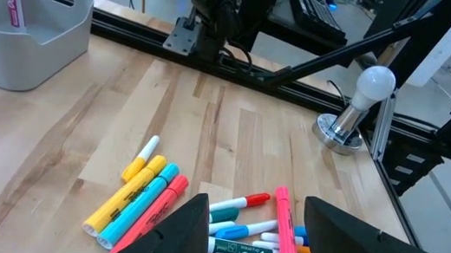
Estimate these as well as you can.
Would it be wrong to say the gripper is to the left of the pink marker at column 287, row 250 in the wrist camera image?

No

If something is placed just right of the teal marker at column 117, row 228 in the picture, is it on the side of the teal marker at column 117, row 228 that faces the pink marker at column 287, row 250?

Yes

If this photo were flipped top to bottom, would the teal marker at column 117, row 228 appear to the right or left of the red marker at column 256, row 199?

Left

